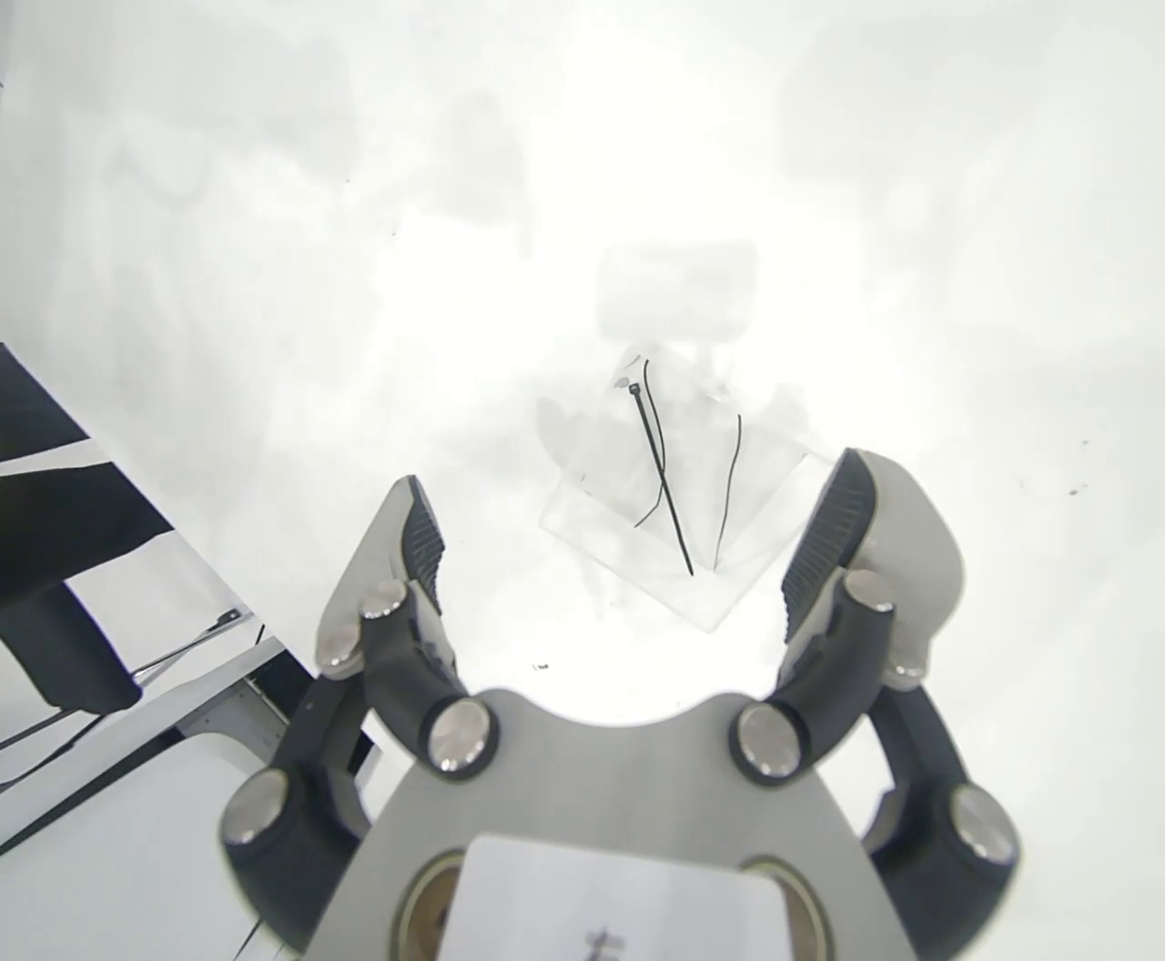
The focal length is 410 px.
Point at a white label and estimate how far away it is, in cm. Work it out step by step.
Position in the image: (528, 899)
Endpoints: (454, 898), (783, 898)
Size in the image = 783 - 454 = 329 px
Real size ≈ 3.6 cm
Depth = focal length · real size / size in the image = 410 · 3.6 / 329 = 4.5 cm
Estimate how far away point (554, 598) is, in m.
0.246
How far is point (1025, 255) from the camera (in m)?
0.144
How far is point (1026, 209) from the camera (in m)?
0.140
